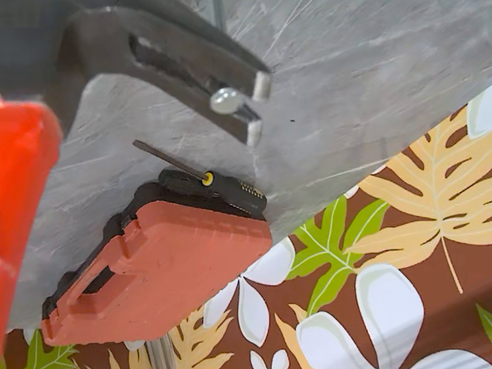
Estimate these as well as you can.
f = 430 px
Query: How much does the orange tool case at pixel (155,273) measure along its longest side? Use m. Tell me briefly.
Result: About 0.310 m.
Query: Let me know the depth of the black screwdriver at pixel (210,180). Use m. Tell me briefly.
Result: 0.454 m or so.
